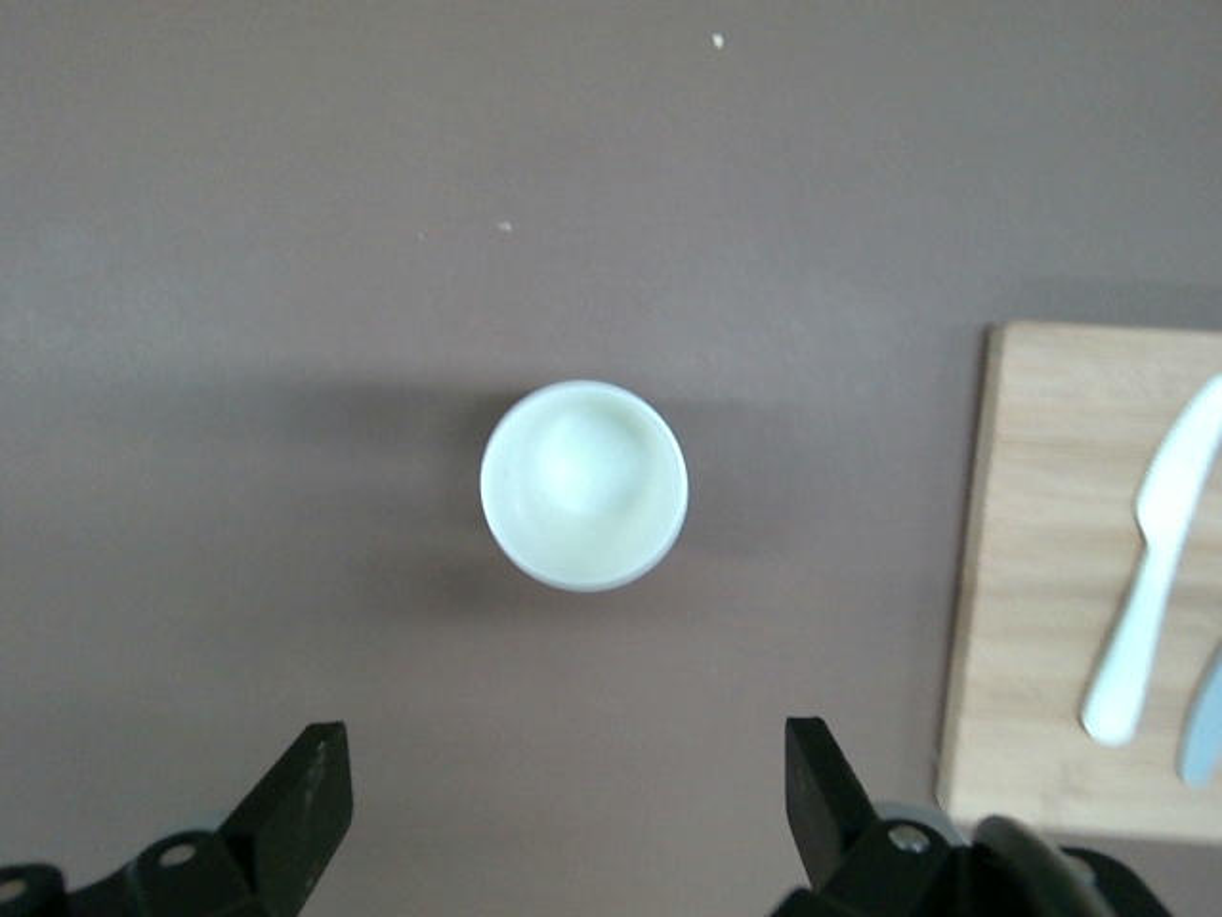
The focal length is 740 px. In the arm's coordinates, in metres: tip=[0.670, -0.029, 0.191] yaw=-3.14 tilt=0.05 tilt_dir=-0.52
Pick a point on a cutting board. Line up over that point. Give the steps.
Cutting board: pixel (1083, 400)
Spot straight below the gripper: (595, 595)
Offset right in the picture ≈ 0.216 m
Offset up in the picture ≈ 0.070 m
Picture right, in the arm's axes = (cos(yaw), sin(yaw)) = (cos(-3.14), sin(-3.14)) = (-1.000, -0.002)
Picture up, in the arm's axes = (-sin(yaw), cos(yaw)) = (0.002, -1.000)
Move = offset right × picture right + offset up × picture up = 0.216 × (-1.000, -0.002) + 0.070 × (0.002, -1.000) = (-0.216, -0.070) m
New position = tip + move = (0.670, -0.029) + (-0.216, -0.070) = (0.454, -0.099) m
Length of the move = √((-0.216)² + (-0.070)²) = 0.227 m
Already lined up (within 0.02 m)? 0.227 ≥ 0.02, so no
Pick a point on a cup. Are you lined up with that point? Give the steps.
Cup: pixel (583, 472)
Spot straight below the gripper: (595, 595)
Offset right in the picture ≈ -0.010 m
Offset up in the picture ≈ 0.037 m
Picture right, in the arm's axes = (cos(yaw), sin(yaw)) = (cos(-3.14), sin(-3.14)) = (-1.000, -0.002)
Picture up, in the arm's axes = (-sin(yaw), cos(yaw)) = (0.002, -1.000)
Move = offset right × picture right + offset up × picture up = -0.010 × (-1.000, -0.002) + 0.037 × (0.002, -1.000) = (0.010, -0.037) m
New position = tip + move = (0.670, -0.029) + (0.010, -0.037) = (0.680, -0.066) m
Length of the move = √(0.010² + (-0.037)²) = 0.038 m
Lined up (within 0.02 m)? 0.038 ≥ 0.02, so no
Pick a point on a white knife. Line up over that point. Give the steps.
White knife: pixel (1173, 486)
Spot straight below the gripper: (595, 595)
Offset right in the picture ≈ 0.257 m
Offset up in the picture ≈ 0.031 m
Picture right, in the arm's axes = (cos(yaw), sin(yaw)) = (cos(-3.14), sin(-3.14)) = (-1.000, -0.002)
Picture up, in the arm's axes = (-sin(yaw), cos(yaw)) = (0.002, -1.000)
Move = offset right × picture right + offset up × picture up = 0.257 × (-1.000, -0.002) + 0.031 × (0.002, -1.000) = (-0.257, -0.032) m
New position = tip + move = (0.670, -0.029) + (-0.257, -0.032) = (0.413, -0.061) m
Length of the move = √((-0.257)² + (-0.032)²) = 0.259 m
Already lined up (within 0.02 m)? 0.259 ≥ 0.02, so no
